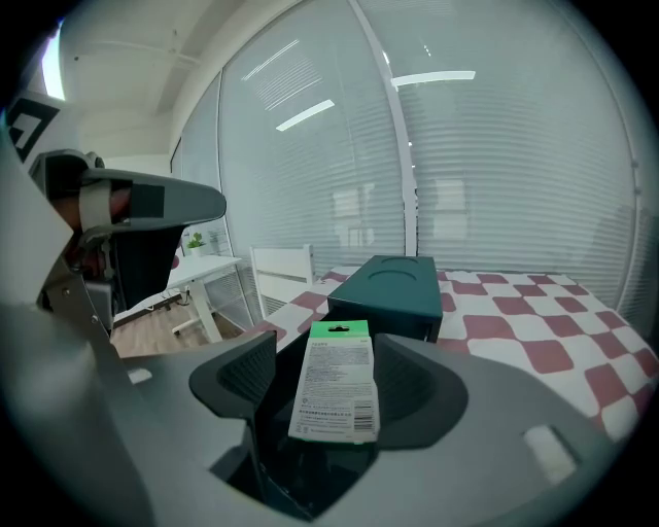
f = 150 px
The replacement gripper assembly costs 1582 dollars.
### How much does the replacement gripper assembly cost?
The replacement gripper assembly costs 1582 dollars.

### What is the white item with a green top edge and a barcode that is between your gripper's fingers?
It is a small retail package with printed text on it.

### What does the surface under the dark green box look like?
It is a table covered with a red and white checkered cloth.

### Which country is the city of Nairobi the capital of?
Nairobi is the capital of Kenya.

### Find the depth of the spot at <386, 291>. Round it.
20 centimetres

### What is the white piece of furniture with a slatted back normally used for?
It is a chair, which is normally used for sitting on.

